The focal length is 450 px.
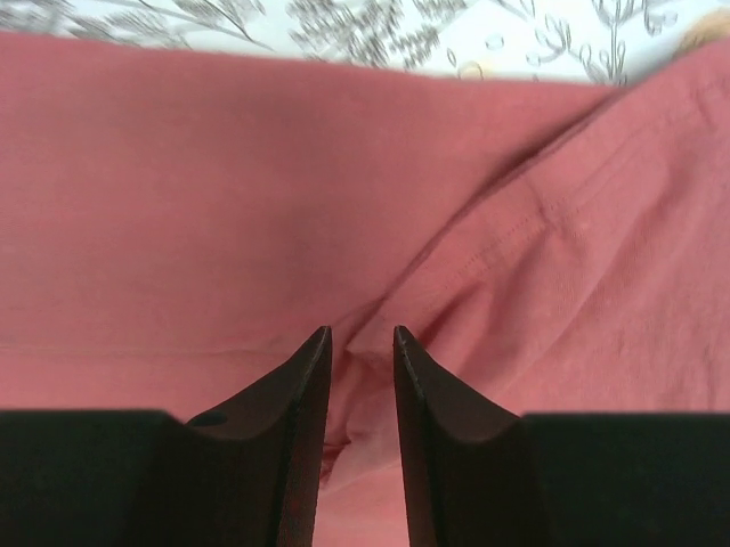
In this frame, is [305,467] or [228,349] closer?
[305,467]

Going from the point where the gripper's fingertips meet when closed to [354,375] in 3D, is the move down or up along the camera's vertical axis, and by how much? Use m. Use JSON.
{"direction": "down", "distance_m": 0.020}

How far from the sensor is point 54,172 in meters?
0.153

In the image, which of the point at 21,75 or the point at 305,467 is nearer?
the point at 305,467

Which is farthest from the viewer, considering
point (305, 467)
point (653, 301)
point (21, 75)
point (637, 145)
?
point (653, 301)

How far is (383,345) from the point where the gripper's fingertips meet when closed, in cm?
2.7

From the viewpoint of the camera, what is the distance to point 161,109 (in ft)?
0.492

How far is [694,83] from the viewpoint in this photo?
6.31 inches

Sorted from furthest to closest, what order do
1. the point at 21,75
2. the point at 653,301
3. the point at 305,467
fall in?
1. the point at 653,301
2. the point at 21,75
3. the point at 305,467

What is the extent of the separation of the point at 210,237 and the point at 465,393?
114mm

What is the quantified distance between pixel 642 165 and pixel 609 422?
168 millimetres

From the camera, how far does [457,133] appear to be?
16.6 cm

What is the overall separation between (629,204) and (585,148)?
2.9 cm

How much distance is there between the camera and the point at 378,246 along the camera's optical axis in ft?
0.573

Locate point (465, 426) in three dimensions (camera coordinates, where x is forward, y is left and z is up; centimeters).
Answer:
(7.1, -1.6, -2.4)

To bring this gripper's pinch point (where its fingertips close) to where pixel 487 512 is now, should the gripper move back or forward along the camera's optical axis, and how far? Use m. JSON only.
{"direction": "back", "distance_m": 0.103}

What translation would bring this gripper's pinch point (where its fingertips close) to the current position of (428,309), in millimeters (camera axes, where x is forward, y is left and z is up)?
(26, -26, 7)

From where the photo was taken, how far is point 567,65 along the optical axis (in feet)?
0.533

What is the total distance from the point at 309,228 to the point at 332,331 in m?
0.042

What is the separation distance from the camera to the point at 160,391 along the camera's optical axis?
0.183 m

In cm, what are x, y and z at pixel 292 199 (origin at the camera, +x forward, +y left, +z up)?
(16.5, 2.7, 2.9)

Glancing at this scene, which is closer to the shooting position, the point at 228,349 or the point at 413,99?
the point at 413,99

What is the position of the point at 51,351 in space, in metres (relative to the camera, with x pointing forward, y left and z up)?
(0.173, 0.122, -0.028)

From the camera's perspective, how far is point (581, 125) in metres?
0.161

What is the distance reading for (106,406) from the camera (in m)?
0.183

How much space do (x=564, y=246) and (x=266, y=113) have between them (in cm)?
11.7

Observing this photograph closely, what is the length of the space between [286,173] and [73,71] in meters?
0.075
